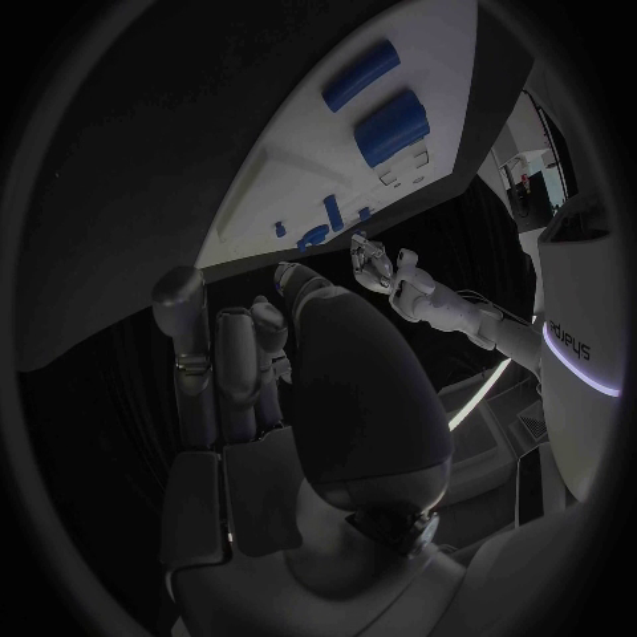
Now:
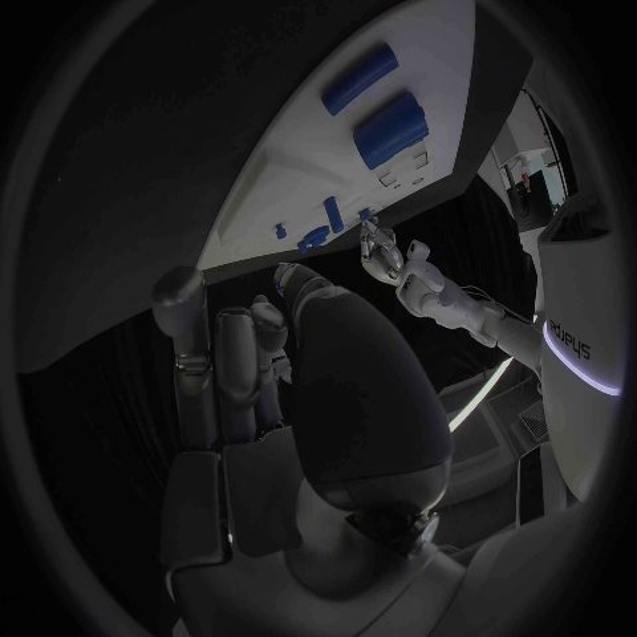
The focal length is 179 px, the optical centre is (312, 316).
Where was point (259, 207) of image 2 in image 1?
[258, 205]
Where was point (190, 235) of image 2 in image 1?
[189, 233]
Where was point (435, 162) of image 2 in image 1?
[436, 161]
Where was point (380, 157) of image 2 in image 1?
[380, 155]
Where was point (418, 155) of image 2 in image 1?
[419, 154]
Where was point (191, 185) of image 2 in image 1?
[190, 182]
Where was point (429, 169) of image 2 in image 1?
[429, 168]
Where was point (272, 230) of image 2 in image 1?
[272, 228]
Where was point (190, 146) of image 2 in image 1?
[189, 142]
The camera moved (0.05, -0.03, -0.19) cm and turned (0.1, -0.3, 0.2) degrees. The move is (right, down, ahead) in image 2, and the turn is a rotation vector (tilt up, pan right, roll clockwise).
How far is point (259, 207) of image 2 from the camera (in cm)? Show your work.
Match in image 1: (258, 205)
Lens distortion: too large to triangulate
Depth by eye ≈ 15.8 cm
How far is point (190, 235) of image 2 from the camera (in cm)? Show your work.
Match in image 1: (189, 233)
Lens distortion: too large to triangulate
Depth by eye ≈ 16.6 cm
